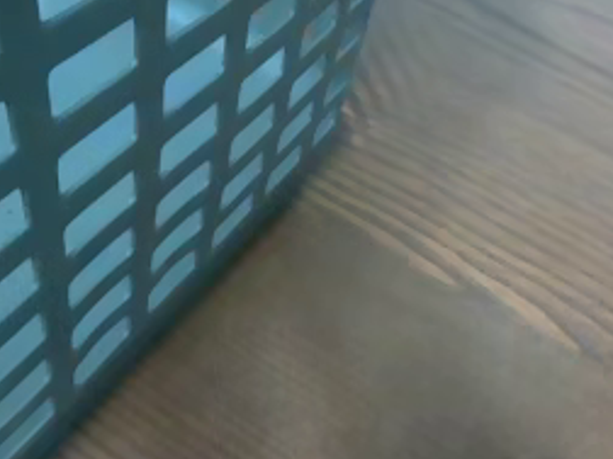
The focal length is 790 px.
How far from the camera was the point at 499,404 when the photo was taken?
31.2 centimetres

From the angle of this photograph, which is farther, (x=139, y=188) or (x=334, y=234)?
(x=334, y=234)

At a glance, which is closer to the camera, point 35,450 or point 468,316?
point 35,450

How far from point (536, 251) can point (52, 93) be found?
0.259 m

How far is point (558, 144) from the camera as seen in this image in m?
0.429

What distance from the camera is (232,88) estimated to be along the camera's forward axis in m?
0.232

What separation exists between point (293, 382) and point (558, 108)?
24.4cm

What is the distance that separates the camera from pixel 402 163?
404 mm

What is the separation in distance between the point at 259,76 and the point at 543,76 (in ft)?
0.881

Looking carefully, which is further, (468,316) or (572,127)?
(572,127)

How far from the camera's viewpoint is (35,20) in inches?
5.78

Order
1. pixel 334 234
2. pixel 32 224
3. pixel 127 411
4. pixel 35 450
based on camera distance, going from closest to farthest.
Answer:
pixel 32 224 < pixel 35 450 < pixel 127 411 < pixel 334 234

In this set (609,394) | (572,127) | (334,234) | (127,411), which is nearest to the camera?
(127,411)

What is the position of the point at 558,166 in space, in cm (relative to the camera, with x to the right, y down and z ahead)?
(13.5, -3.4, 41.6)

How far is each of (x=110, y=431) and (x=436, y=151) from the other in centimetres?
21.8

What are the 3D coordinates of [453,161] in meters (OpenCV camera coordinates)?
(0.077, -0.035, 0.410)

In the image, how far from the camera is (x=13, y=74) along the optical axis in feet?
0.487

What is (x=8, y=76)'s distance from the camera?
0.148 m

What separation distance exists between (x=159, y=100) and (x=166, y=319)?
0.121 metres

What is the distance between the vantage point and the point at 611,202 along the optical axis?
0.401 metres

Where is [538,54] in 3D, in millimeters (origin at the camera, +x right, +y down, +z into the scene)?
(144, -107, 486)

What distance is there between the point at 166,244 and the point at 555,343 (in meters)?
0.179

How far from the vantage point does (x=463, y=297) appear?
34.9cm
